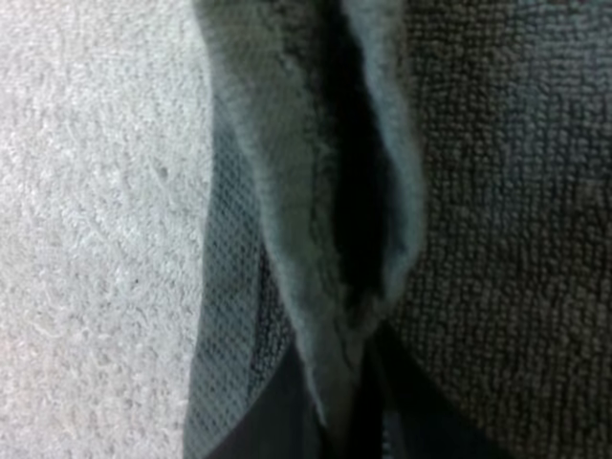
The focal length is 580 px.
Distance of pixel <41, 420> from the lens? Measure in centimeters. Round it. Roughly 22 centimeters from the viewpoint.
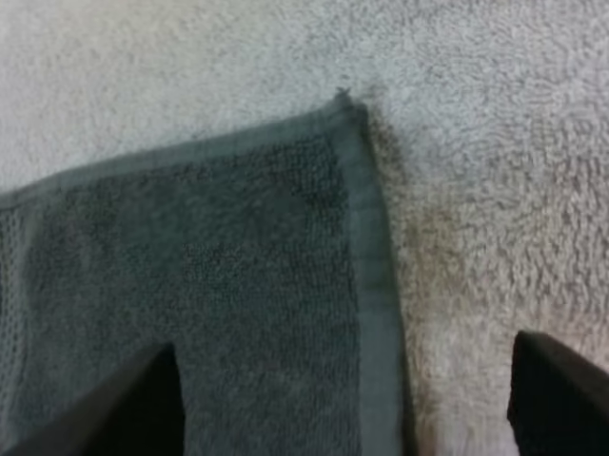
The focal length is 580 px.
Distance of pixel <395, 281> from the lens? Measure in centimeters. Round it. Roughly 17 centimeters from the viewpoint.
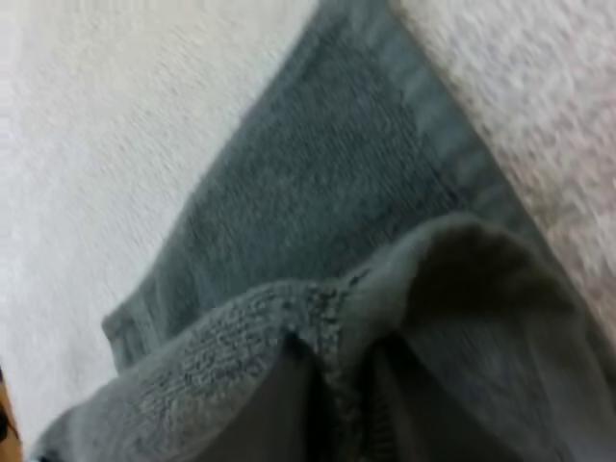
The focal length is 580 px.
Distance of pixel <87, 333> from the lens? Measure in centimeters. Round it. Roughly 40 centimeters from the viewpoint.
